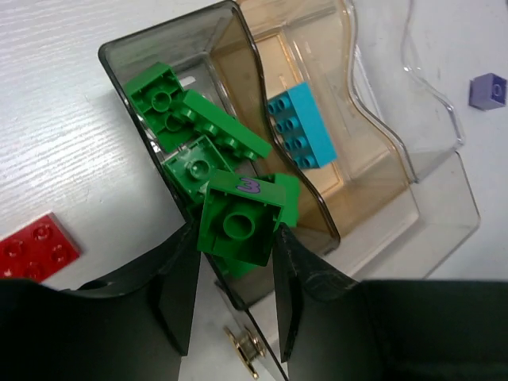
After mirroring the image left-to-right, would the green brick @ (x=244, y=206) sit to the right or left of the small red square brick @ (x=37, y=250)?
left
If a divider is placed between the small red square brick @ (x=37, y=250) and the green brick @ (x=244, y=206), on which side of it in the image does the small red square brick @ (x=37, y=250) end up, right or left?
left
